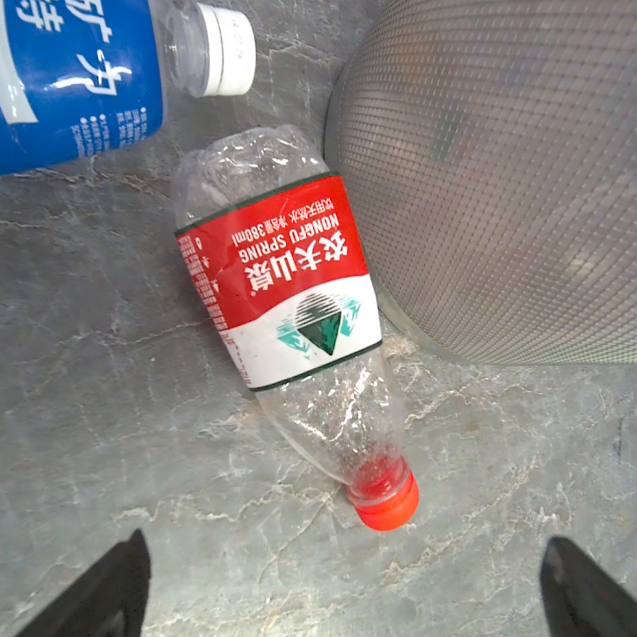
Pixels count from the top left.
Suppose a tracker confused the two and placed the red label @ <267, 250> at the red cap @ <384, 515>'s location. In the image, is its error toward the right or left? Return JSON.
=> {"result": "right"}
Would shifting the red label @ <267, 250> a little to the left in the picture bring it closer to the blue label @ <24, 12> there? Return JSON.
=> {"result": "yes"}
Does a band rising from the image's bottom edge touch the red cap @ <384, 515> before it touches the red label @ <267, 250>? Return JSON.
=> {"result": "yes"}
With equal real widths, which would appear wider in the image: the blue label @ <24, 12> or the red cap @ <384, 515>? Return JSON.
=> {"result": "the blue label"}
If I tell you to grab whichever is farther left in the image, which do you take, the red cap @ <384, 515> or the blue label @ <24, 12>? Return JSON.
=> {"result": "the blue label"}
Pulled directly away from the camera, would the blue label @ <24, 12> lead the way ahead of the red cap @ <384, 515>? Return JSON.
=> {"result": "no"}
